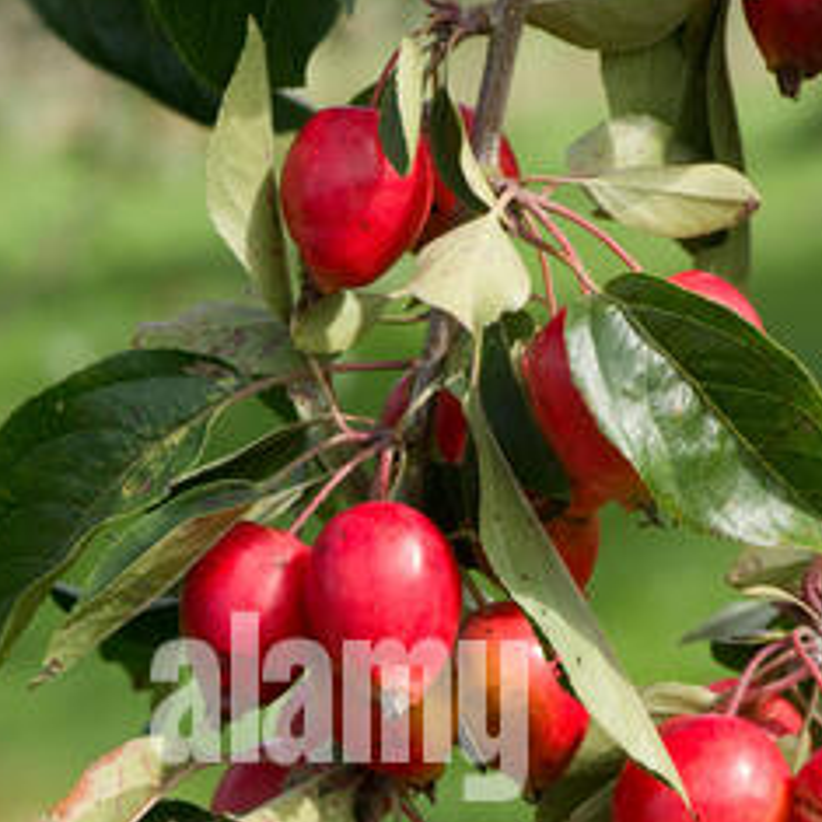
the green leaf at <557, 606> actual length: 80 millimetres
